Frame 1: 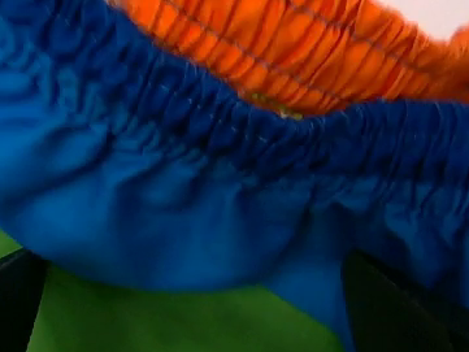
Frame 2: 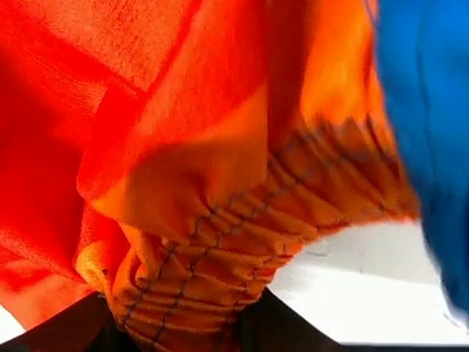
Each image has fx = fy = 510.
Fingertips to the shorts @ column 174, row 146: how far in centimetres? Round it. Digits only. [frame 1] 4
